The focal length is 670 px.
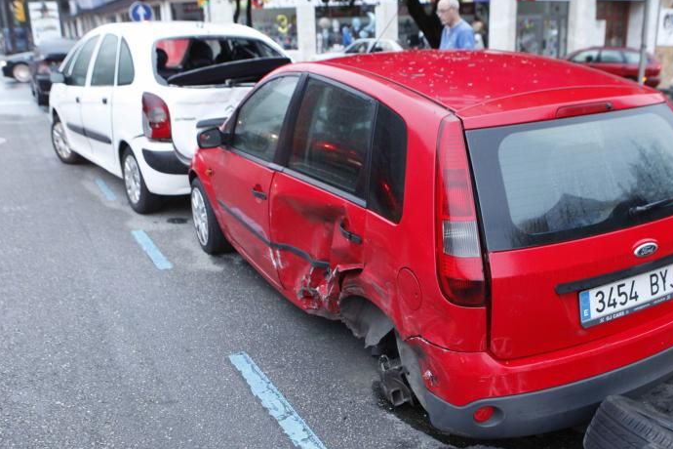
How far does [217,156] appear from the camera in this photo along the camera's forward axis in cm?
478

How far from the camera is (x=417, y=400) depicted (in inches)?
126

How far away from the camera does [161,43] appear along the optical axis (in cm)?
675

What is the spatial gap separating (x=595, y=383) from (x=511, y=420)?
367 millimetres

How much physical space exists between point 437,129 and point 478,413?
1.09 m

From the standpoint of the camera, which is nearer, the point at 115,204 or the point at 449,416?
the point at 449,416

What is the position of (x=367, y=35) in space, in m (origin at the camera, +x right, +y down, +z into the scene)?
(1.49, -8.98, 32.31)

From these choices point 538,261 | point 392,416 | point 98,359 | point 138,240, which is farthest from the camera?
point 138,240

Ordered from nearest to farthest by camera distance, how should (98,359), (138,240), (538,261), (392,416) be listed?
(538,261), (392,416), (98,359), (138,240)

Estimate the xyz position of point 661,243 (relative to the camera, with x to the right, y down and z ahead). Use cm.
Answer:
(129, 8, 260)

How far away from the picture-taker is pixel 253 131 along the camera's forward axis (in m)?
4.28

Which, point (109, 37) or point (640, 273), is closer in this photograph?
point (640, 273)

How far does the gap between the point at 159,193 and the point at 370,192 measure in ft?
12.8

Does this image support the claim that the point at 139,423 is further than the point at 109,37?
No

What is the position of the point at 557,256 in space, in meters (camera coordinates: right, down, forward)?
(0.81, 0.12, 2.42)

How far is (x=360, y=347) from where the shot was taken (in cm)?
385

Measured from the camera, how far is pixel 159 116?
6026mm

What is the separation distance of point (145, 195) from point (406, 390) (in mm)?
4120

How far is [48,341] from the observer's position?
402 centimetres

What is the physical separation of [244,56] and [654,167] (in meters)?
5.51

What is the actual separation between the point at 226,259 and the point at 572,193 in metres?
3.39

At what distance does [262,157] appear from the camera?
13.2 feet

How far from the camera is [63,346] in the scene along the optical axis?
3958 mm
